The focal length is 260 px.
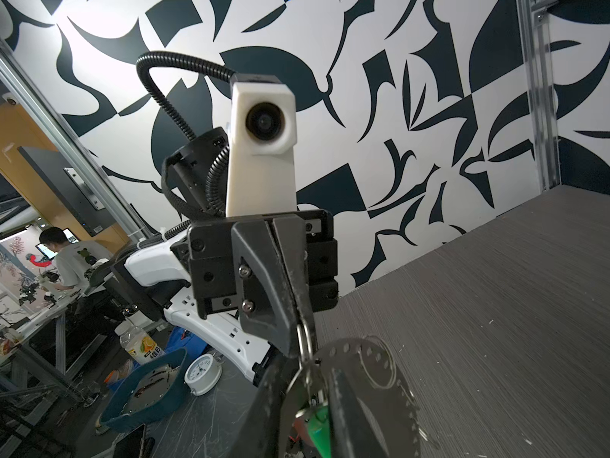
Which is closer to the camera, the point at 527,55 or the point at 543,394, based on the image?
the point at 543,394

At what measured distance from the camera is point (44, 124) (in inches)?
21.84

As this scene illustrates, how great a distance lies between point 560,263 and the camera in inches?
19.13

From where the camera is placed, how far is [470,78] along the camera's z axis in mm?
612

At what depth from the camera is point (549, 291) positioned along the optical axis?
45.4cm

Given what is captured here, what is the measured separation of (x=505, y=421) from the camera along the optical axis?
0.342 metres

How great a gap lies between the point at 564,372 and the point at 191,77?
0.813 metres

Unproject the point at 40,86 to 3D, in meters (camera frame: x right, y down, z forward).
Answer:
(-0.561, -0.285, 0.547)

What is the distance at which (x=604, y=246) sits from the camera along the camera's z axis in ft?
1.547

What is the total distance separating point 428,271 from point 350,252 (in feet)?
0.697

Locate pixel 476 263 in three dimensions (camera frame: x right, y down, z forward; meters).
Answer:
(0.387, 0.075, 0.578)

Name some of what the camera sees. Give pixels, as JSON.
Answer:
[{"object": "keyring", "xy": [305, 341]}, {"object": "green key", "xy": [320, 426]}]

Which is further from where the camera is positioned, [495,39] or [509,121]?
[509,121]

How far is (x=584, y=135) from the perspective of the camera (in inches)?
22.96

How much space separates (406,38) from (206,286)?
0.657 metres

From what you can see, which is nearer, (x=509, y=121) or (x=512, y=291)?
(x=512, y=291)

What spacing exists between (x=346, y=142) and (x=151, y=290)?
1.687 ft

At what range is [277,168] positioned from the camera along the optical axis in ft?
0.545
